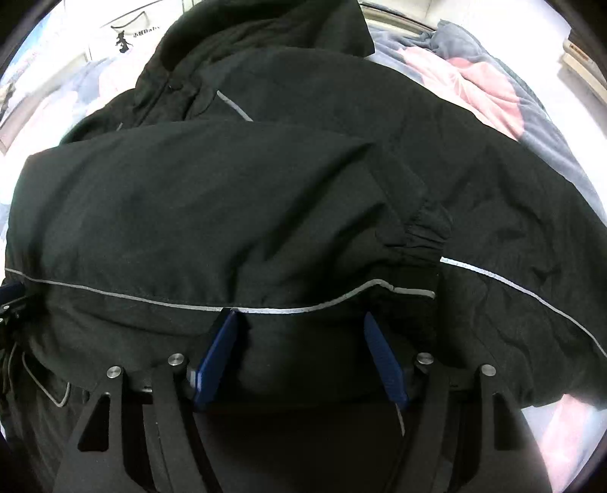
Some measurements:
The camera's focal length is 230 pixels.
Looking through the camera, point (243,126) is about 0.121 m away.
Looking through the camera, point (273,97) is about 0.142 m away.
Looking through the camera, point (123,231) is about 0.116 m away.
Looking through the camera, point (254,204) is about 0.115 m away.
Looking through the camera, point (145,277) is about 0.115 m away.
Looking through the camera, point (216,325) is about 0.095 m away.
